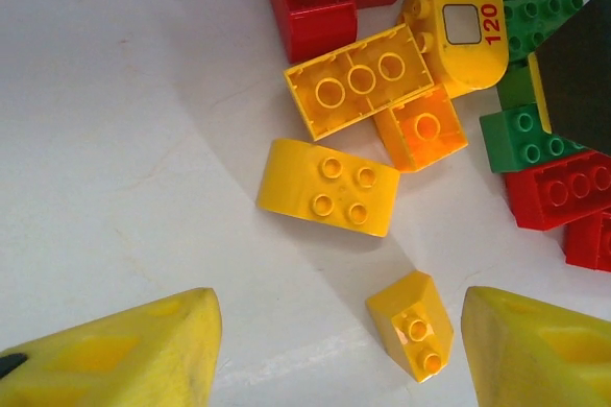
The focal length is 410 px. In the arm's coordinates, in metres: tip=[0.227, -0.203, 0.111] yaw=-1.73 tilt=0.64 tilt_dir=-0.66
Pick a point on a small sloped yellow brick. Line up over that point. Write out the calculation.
Small sloped yellow brick: pixel (414, 325)
Going straight down, the gripper lands at: (268, 254)
Offset right in the image ≈ 0.056 m
Offset up in the image ≈ -0.028 m
Image right, in the arm's axes = (cos(yaw), sin(yaw)) = (cos(-1.73), sin(-1.73)) = (-0.159, -0.987)
Image up, in the arm's axes = (-sin(yaw), cos(yaw)) = (0.987, -0.159)
Move = offset right * image right + offset up * image up = 0.056 * (-0.159, -0.987) + (-0.028) * (0.987, -0.159) = (-0.037, -0.051) m
New position = tip + move = (0.227, -0.203) + (-0.037, -0.051) = (0.190, -0.254) m
Distance to move = sqrt((-0.037)^2 + (-0.051)^2) = 0.063 m
Already lined up (within 0.02 m)? 0.063 >= 0.02, so no
